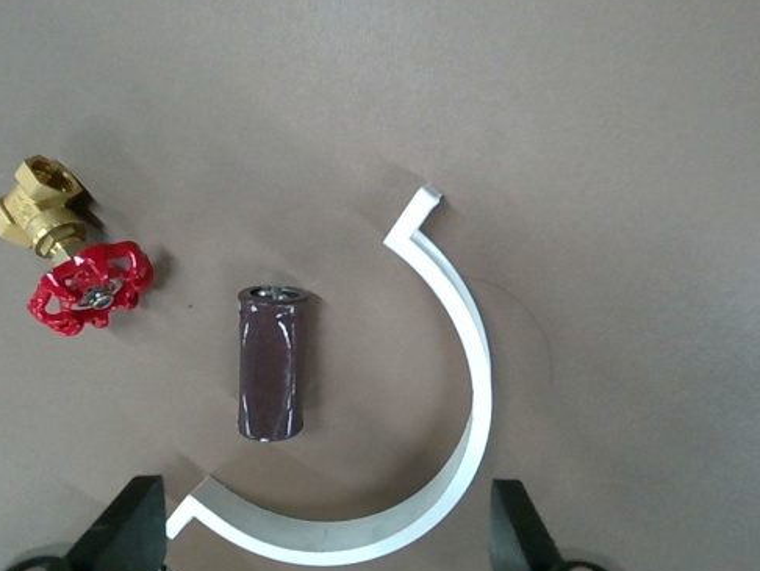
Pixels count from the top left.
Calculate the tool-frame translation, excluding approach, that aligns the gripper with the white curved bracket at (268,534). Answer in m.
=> Left: 0.034 m / down: 0.061 m.
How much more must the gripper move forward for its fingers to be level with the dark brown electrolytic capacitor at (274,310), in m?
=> 0.086 m.
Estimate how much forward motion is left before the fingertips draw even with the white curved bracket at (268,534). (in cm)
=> 10.7 cm.
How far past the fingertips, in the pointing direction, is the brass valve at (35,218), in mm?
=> 100 mm.
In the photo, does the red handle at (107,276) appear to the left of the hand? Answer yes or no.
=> Yes.
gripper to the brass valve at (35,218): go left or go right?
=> Left.
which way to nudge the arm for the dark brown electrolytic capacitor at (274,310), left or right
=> Left.
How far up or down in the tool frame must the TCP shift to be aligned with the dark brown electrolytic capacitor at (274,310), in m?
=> Up: 0.045 m.
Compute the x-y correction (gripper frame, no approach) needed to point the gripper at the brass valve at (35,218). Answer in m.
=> Left: 0.130 m / up: 0.083 m.
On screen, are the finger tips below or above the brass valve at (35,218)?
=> Below.
